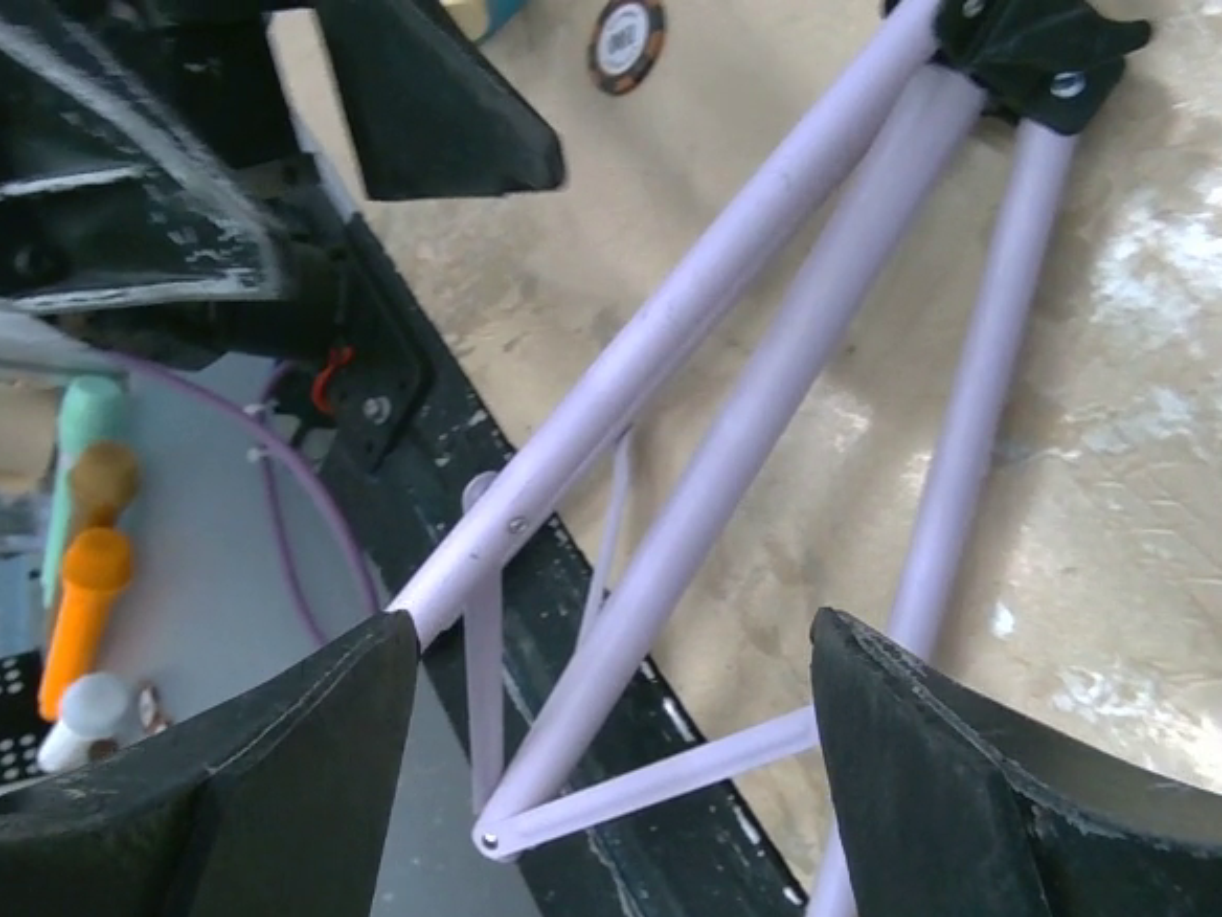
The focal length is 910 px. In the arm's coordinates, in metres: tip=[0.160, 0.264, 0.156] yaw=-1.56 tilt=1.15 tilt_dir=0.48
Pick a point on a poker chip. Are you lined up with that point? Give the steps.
Poker chip: at (620, 53)
Where the gripper would land if it went straight down: (979, 661)
Offset right in the picture: about -0.119 m
Offset up in the picture: about 0.232 m
Picture right, in the arm's axes = (cos(yaw), sin(yaw)) = (cos(-1.56), sin(-1.56)) = (0.011, -1.000)
Picture up, in the arm's axes = (-sin(yaw), cos(yaw)) = (1.000, 0.011)
Move = offset right * picture right + offset up * picture up = -0.119 * (0.011, -1.000) + 0.232 * (1.000, 0.011) = (0.231, 0.122) m
Goal = tip + move = (0.160, 0.264) + (0.231, 0.122) = (0.391, 0.386) m
Length of the move = sqrt(0.231^2 + 0.122^2) = 0.261 m
Lined up (within 0.02 m)? 0.261 >= 0.02, so no
